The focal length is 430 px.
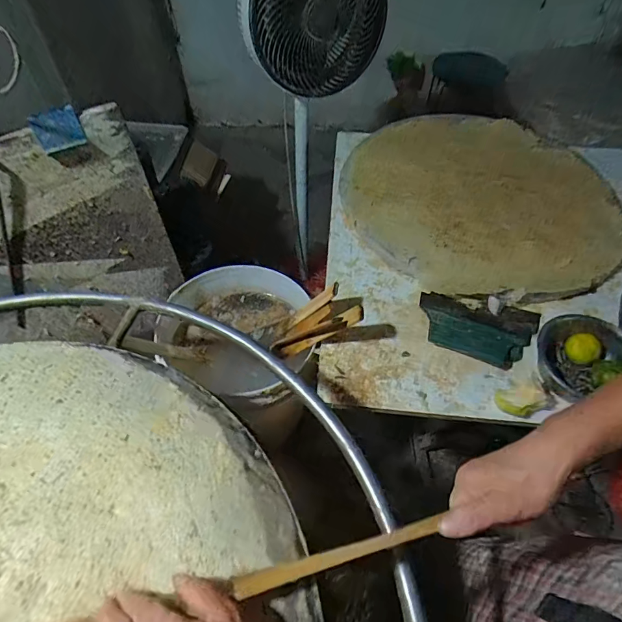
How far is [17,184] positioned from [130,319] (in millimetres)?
316

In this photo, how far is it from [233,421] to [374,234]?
0.54m

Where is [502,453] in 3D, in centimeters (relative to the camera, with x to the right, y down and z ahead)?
(17.5, 13.0, 38.9)

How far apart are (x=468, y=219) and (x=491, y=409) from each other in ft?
1.44

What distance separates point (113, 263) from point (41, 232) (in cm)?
13.7

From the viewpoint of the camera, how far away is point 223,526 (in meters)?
0.40

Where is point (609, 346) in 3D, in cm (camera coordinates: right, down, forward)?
(48.5, 5.7, 69.2)

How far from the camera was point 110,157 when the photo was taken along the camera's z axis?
72.5 cm

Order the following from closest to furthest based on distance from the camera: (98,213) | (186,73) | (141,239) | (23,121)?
(23,121), (98,213), (141,239), (186,73)

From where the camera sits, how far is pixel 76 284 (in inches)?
32.03

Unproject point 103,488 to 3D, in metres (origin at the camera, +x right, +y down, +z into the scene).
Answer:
(-0.201, 0.172, 0.412)

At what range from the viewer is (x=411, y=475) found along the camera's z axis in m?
1.26

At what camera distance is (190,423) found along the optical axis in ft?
1.49

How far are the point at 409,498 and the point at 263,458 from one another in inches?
38.64

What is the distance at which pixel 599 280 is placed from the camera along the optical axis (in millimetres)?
809

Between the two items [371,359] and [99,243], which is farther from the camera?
[99,243]

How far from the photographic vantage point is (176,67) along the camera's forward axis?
7.097ft

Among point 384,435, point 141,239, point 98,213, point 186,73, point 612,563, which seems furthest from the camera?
point 186,73

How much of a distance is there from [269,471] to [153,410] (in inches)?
5.71

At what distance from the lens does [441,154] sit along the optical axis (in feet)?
3.64

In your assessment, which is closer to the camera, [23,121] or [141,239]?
[23,121]

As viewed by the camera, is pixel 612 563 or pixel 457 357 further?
pixel 457 357

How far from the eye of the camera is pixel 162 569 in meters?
0.37
